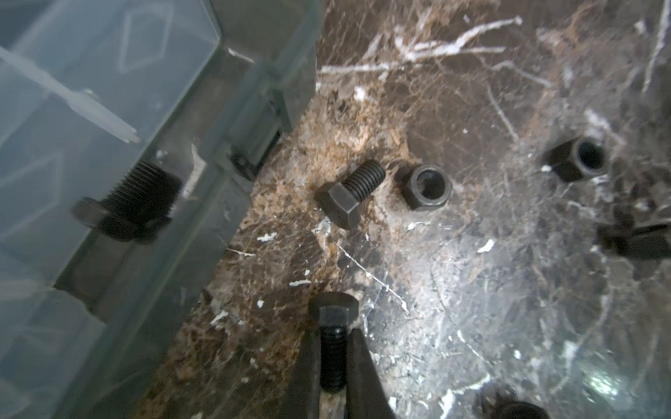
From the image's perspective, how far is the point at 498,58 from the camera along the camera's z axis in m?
0.145

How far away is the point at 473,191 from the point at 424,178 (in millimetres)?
31

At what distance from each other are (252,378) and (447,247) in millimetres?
112

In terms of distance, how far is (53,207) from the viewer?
9.3 centimetres

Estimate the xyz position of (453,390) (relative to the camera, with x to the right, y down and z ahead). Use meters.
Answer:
(0.057, 0.080, 0.111)

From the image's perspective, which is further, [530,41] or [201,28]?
[530,41]

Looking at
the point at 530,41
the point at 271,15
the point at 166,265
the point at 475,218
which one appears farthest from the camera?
the point at 530,41

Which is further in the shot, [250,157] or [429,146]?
[429,146]

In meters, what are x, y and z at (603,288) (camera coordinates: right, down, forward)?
(0.142, 0.039, 0.122)

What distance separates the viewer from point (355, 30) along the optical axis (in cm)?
14.4

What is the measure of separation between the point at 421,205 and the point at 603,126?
12.8cm

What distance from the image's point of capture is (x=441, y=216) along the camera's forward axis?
126mm

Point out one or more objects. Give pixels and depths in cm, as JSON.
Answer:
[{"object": "black hex bolt", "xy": [332, 319], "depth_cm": 8.5}]

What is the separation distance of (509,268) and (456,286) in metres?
0.030

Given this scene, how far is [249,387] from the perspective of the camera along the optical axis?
0.352 ft

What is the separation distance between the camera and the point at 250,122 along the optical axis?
81mm

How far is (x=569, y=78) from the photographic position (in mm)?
145

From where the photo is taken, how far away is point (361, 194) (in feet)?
0.371
